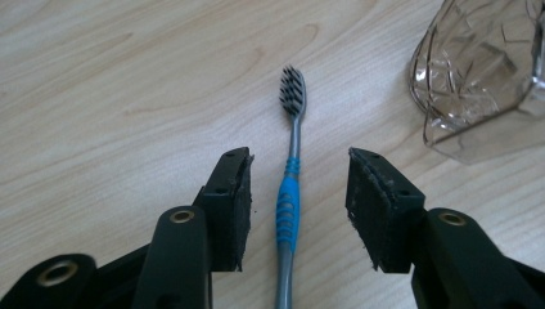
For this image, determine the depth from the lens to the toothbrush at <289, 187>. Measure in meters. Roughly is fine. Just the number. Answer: 0.15
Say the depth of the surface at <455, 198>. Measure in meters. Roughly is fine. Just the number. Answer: 0.15
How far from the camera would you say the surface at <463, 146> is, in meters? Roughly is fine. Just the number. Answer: 0.12
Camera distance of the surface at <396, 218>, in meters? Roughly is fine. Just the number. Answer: 0.07
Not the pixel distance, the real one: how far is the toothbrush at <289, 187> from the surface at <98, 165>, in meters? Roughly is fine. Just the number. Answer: 0.12
